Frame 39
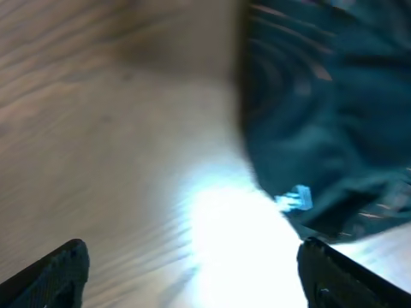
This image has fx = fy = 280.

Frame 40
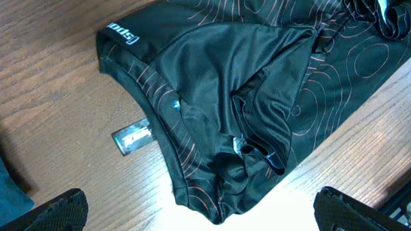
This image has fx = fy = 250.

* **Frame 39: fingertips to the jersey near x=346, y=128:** 0.187 metres.
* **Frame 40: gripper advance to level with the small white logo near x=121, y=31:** 0.217 metres.
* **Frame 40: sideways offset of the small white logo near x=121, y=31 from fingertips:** Left 0.089 metres.
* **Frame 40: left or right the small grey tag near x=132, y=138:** Left.
